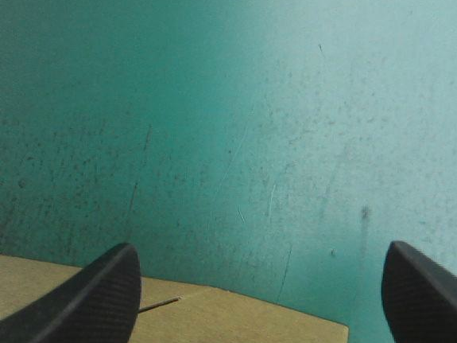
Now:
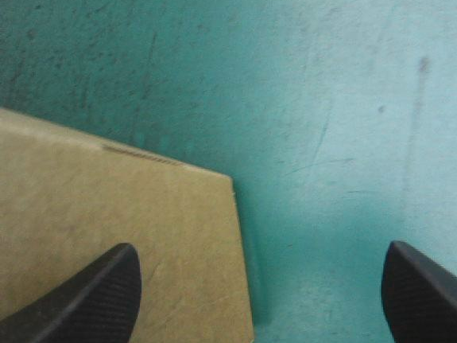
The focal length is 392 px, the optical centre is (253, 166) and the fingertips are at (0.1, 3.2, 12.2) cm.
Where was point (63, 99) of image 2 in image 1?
[50, 245]
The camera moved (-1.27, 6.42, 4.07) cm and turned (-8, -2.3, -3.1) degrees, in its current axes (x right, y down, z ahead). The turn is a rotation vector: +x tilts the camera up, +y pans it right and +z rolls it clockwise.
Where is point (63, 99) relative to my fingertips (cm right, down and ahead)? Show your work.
Match in image 1: (50, 245)
Lens distortion: small
Corrected for the turn = (50, 245) rotated by (8, 2.3, 3.1) degrees = (70, 178)
Shift in y = 178 - 99 = 79 px
Pixels from centre = 178 - 166 = 12 px
Depth = (focal length * move down - pixels from centre * move ahead) / shift = (392 * 6.42 - 12 * 4.07) / 79 = (2516.64 - 48.84) / 79 = 2467.8 / 79 = 31.2 cm
Right of the camera ≈ -15.0 cm
Down from the camera ≈ -5.3 cm
From the fingertips = (right, down, depth) - fingertips = (-15.0, -5.3, 31.2) - (0.1, 3.2, 12.2) = (-15.1, -8.5, 19.0) cm
Is that point where the fingertips would close? no
